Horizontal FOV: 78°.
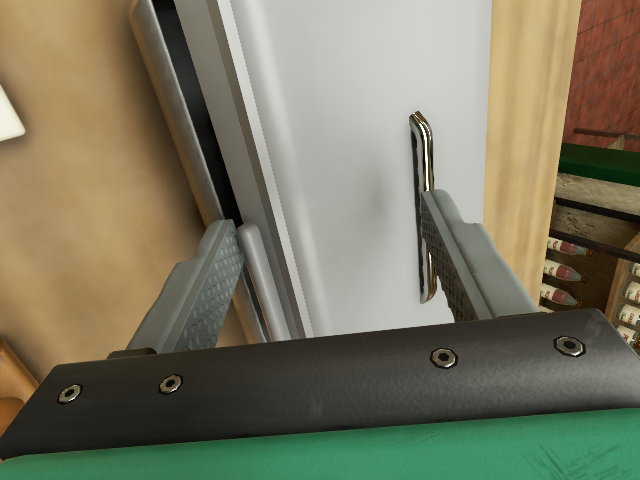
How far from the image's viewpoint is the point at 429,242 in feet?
0.49

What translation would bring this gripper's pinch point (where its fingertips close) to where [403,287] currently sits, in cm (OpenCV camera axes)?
(4.2, 3.1, 5.0)

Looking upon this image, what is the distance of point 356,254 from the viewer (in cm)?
17.8

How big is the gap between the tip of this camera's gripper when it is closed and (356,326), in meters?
0.06

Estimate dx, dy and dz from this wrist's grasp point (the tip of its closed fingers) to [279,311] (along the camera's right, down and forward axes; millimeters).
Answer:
(-22, 38, 14)

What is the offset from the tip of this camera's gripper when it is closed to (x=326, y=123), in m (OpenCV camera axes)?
(-0.001, -0.037, -0.021)

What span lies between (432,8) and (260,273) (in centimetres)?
13.4

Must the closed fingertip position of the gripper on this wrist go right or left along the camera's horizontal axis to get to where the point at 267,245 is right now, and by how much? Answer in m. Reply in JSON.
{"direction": "left", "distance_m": 0.024}

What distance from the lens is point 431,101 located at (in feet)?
0.61

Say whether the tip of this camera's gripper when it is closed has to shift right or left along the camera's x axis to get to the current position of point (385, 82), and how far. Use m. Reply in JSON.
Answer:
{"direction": "right", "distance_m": 0.023}

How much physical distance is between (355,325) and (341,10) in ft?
0.43

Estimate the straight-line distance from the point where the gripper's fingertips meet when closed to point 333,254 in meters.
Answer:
0.01

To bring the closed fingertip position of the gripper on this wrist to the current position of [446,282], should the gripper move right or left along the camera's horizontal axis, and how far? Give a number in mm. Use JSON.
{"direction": "right", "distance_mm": 36}

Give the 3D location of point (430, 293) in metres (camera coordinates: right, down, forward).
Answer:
(0.062, 0.030, 0.224)

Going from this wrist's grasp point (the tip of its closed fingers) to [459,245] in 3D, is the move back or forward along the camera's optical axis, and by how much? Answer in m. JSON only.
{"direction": "back", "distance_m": 0.046}

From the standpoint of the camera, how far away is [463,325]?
7.5 cm

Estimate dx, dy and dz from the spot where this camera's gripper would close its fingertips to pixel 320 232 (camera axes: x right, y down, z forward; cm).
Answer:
(-0.3, 0.3, -0.7)

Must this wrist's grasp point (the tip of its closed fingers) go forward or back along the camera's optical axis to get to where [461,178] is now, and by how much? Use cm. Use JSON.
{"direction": "forward", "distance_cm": 6.3}

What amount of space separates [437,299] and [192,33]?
0.20 metres

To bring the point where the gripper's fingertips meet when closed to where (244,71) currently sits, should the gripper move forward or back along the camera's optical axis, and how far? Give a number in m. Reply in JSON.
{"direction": "back", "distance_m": 0.043}
